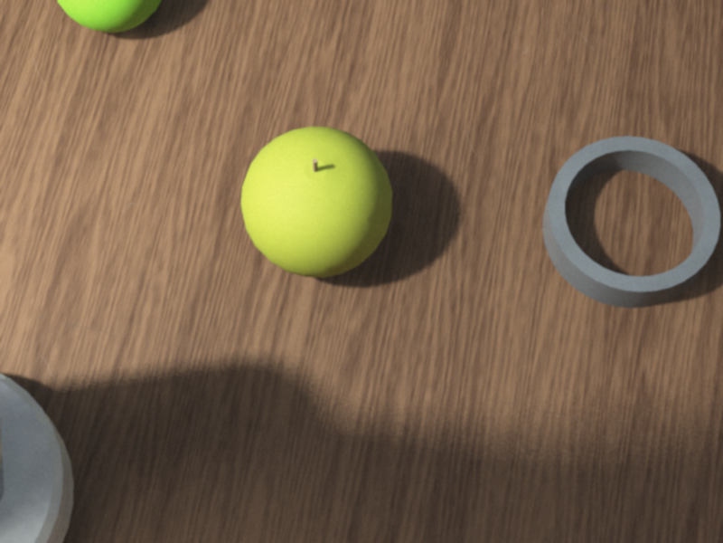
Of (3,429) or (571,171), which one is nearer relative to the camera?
(3,429)

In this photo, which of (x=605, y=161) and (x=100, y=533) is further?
(x=605, y=161)

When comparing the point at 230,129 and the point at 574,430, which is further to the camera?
the point at 230,129

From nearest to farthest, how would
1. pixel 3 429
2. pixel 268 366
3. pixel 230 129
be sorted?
pixel 3 429 < pixel 268 366 < pixel 230 129

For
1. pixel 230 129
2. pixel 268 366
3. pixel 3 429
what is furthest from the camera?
pixel 230 129

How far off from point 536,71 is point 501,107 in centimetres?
3.2

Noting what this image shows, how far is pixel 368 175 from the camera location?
0.673 metres

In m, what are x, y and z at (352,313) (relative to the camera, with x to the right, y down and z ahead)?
(-0.005, 0.023, 0.714)

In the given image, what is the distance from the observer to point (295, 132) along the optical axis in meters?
0.685

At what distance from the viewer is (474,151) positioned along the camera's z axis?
753 millimetres

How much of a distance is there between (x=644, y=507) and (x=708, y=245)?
0.145m

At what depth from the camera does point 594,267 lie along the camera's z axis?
70.0 centimetres

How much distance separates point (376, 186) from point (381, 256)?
0.063 m

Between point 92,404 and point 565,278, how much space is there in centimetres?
26.5

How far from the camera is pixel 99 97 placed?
0.765 meters

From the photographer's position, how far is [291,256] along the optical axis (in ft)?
2.213

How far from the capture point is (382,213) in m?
0.680

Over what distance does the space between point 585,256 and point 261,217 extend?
17.5cm

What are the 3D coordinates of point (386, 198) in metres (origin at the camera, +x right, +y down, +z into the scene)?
(0.013, -0.038, 0.682)

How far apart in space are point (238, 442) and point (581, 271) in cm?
20.4

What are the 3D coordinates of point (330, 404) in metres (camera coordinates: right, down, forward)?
(-0.017, 0.071, 0.694)

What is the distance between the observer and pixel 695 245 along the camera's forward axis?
0.720m

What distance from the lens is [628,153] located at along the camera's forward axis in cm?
73.1
